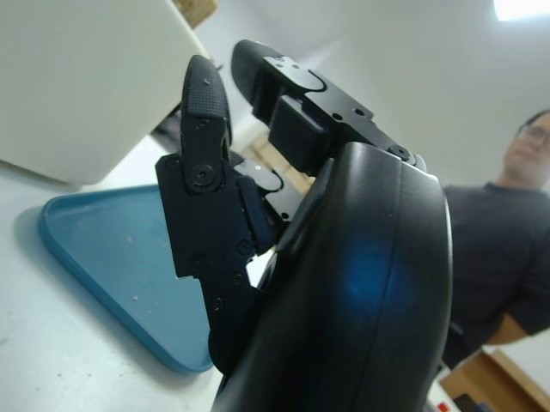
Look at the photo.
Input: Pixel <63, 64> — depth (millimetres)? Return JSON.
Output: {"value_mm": 155}
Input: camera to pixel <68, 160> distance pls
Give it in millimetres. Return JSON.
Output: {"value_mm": 205}
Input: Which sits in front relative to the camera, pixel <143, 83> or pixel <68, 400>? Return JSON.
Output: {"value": "pixel <68, 400>"}
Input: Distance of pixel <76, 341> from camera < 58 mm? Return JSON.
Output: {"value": false}
